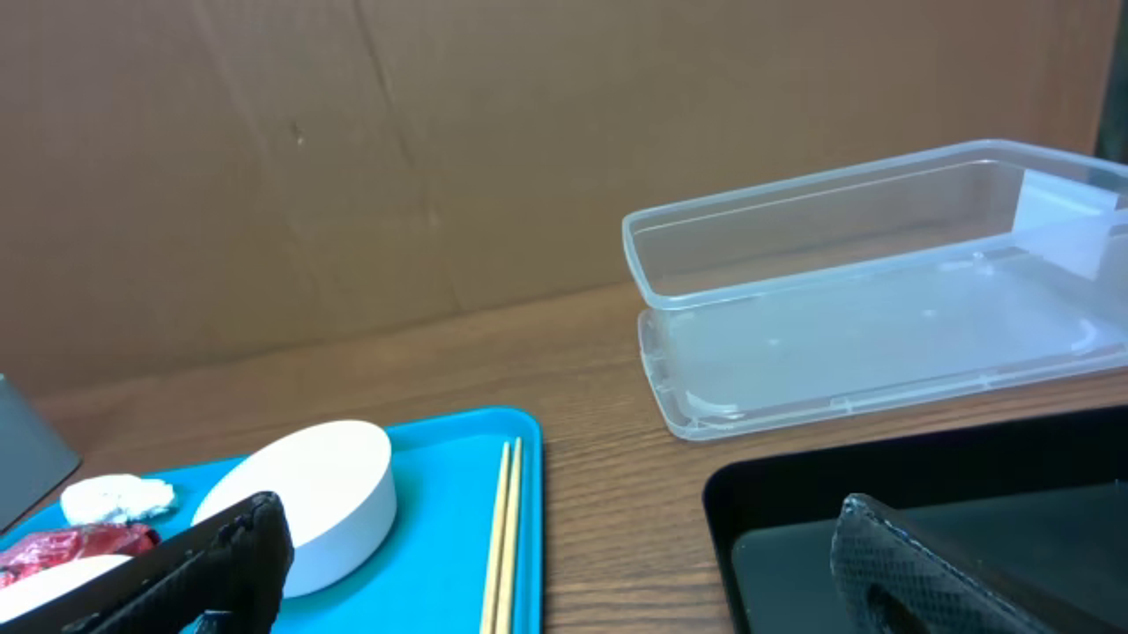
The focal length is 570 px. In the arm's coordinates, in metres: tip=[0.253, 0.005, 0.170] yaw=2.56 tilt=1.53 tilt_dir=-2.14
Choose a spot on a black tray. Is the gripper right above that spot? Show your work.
Black tray: pixel (1060, 451)
Going straight down, the gripper lands: below the image
Gap right in the image ~ 0.216 m
Gap up in the image ~ 0.153 m
Image right, in the arm's axes = (cos(yaw), sin(yaw)) = (cos(2.56), sin(2.56)) = (-0.836, 0.549)
Image up, in the arm's axes = (-sin(yaw), cos(yaw)) = (-0.549, -0.836)
Move = gap right * image right + gap up * image up = 0.216 * (-0.836, 0.549) + 0.153 * (-0.549, -0.836) = (-0.265, -0.009) m
New position = tip + move = (0.253, 0.005) + (-0.265, -0.009) = (-0.012, -0.004) m
Distance to move = sqrt((-0.265)**2 + (-0.009)**2) = 0.265 m
Lined up (within 0.02 m)? 0.265 >= 0.02, so no
